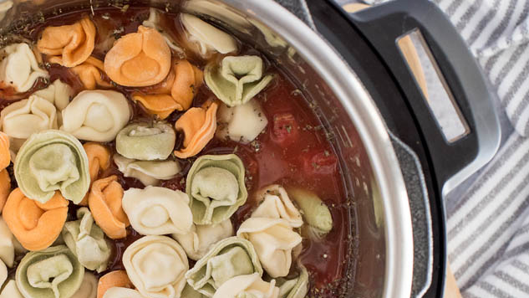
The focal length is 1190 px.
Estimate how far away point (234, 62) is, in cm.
50.3
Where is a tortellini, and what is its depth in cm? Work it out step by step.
Position in the image: (275, 232)
Edges: (272, 187), (276, 277)
Span in the image = √((276 − 272)² + (277 − 187)²) = 90 px
Physical span ≈ 3.9 cm
Depth = focal length × physical span / span in the image = 1190 × 3.9 / 90 = 51.6 cm
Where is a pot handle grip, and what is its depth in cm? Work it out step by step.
Position in the image: (451, 76)
Edges: (394, 2), (483, 164)
Span in the image = √((483 − 394)² + (164 − 2)²) = 185 px
Physical span ≈ 7.2 cm
Depth = focal length × physical span / span in the image = 1190 × 7.2 / 185 = 46.3 cm
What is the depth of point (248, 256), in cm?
51.0
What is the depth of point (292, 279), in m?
0.522
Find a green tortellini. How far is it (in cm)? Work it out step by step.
Position in the image: (52, 166)
Edges: (17, 154), (89, 179)
Span in the image = √((89 − 17)² + (179 − 154)²) = 76 px
Physical span ≈ 3.2 cm
Depth = focal length × physical span / span in the image = 1190 × 3.2 / 76 = 50.1 cm
